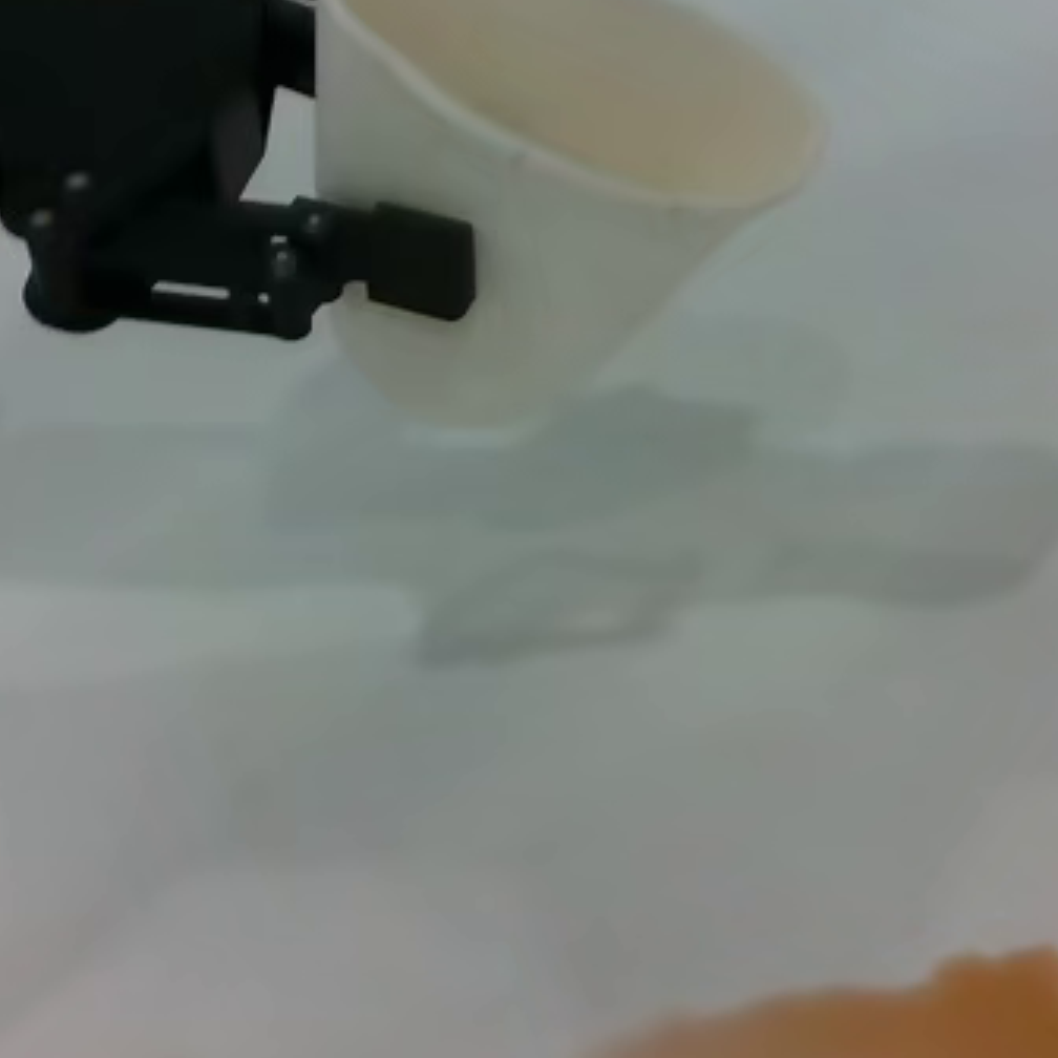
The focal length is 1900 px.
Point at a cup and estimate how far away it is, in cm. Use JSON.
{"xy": [508, 89], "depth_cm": 36.5}
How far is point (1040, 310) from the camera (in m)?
0.445
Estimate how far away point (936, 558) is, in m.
0.394
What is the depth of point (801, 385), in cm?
45.3
